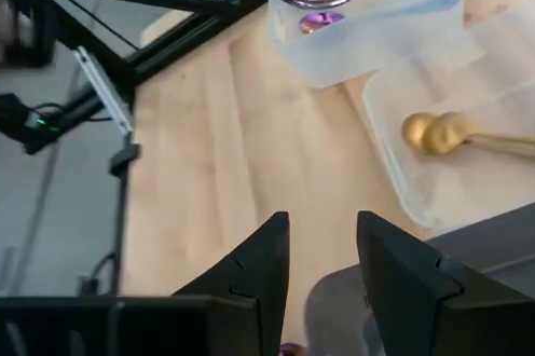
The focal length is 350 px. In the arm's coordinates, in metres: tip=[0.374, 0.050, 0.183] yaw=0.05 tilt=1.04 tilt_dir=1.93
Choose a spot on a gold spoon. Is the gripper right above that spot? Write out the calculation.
Gold spoon: at (435, 135)
Where the gripper would land: (433, 323)
Offset right in the image ≈ 0.035 m
Offset up in the image ≈ 0.144 m
Image right, in the arm's axes = (cos(yaw), sin(yaw)) = (cos(0.05), sin(0.05)) = (0.999, 0.050)
Image up, in the arm's axes = (-sin(yaw), cos(yaw)) = (-0.050, 0.999)
Move = offset right * image right + offset up * image up = 0.035 * (0.999, 0.050) + 0.144 * (-0.050, 0.999) = (0.028, 0.146) m
Target = tip + move = (0.374, 0.050) + (0.028, 0.146) = (0.402, 0.196) m
Distance to move = sqrt(0.028^2 + 0.146^2) = 0.149 m
Lined up (within 0.02 m)? 0.149 >= 0.02, so no
